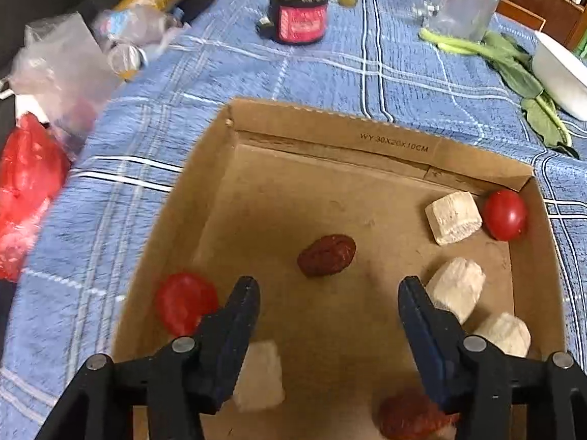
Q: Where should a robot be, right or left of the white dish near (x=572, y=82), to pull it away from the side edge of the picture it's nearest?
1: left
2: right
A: 1
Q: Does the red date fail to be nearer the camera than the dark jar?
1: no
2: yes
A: 1
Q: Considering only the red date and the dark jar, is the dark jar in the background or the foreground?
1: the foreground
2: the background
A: 2
